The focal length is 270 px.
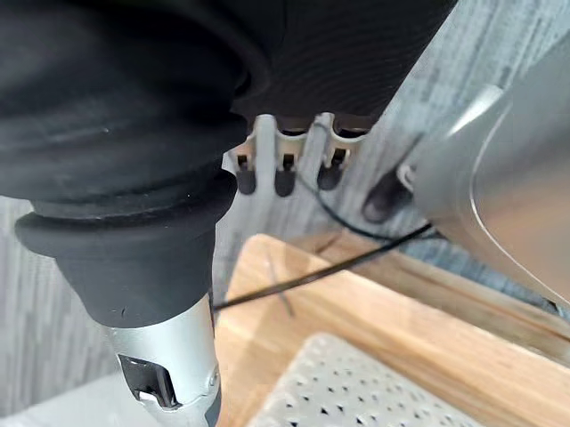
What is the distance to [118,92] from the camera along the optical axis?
0.117 ft

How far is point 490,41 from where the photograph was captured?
46.7 cm

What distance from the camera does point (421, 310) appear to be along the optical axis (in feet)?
0.517

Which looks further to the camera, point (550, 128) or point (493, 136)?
point (493, 136)

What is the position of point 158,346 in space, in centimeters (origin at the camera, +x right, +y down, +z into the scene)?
(-3.1, 3.2, 7.0)

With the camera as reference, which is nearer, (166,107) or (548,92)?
(166,107)

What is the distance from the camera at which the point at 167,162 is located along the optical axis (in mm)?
44

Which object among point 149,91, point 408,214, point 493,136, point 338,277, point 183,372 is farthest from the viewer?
point 408,214

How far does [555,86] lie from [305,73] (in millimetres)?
115

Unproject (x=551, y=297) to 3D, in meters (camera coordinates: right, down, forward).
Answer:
(0.138, 0.037, 0.132)

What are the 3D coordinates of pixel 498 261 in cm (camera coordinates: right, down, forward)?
(12.1, 2.0, 14.6)

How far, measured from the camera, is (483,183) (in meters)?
0.133

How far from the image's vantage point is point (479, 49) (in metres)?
0.474

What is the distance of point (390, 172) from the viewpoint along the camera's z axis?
1.816 ft

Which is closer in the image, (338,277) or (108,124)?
(108,124)

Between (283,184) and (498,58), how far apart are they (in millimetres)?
542

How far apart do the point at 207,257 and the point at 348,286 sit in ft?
0.417

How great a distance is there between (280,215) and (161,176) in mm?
611

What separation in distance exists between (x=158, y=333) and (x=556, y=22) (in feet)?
2.375

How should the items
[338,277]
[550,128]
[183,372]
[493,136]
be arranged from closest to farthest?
1. [183,372]
2. [550,128]
3. [493,136]
4. [338,277]

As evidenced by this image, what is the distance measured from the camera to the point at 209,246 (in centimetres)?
6.4

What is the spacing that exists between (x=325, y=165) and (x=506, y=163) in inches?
3.45

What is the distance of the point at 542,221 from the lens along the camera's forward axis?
0.354 feet
